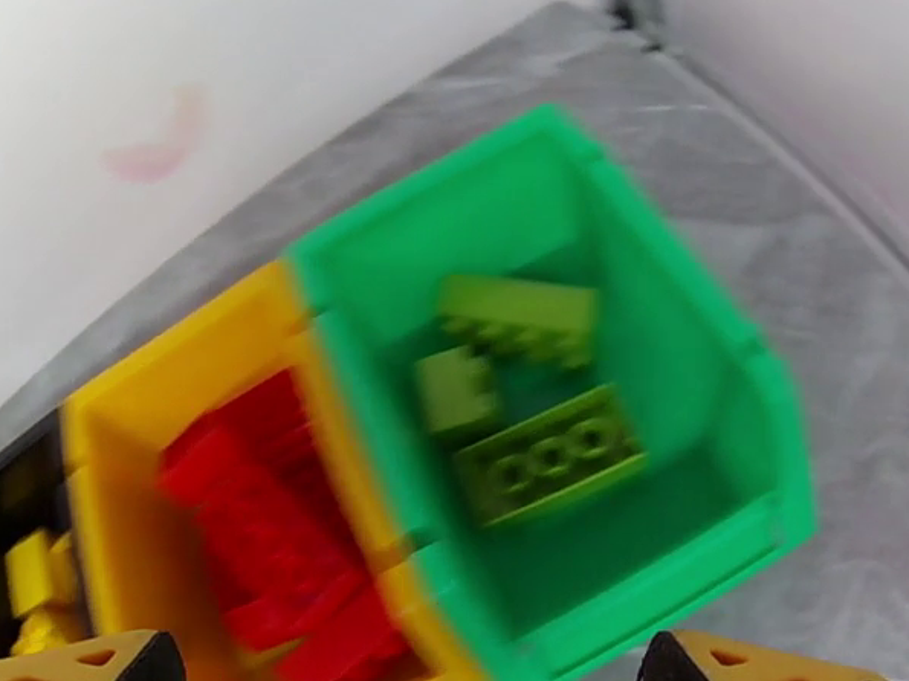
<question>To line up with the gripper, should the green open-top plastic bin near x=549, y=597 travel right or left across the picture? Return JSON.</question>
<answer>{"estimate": "left"}</answer>
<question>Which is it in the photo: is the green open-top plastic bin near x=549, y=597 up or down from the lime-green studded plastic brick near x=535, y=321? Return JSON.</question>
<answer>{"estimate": "down"}</answer>
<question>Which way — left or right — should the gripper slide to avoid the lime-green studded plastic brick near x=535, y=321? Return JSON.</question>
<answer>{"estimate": "left"}</answer>
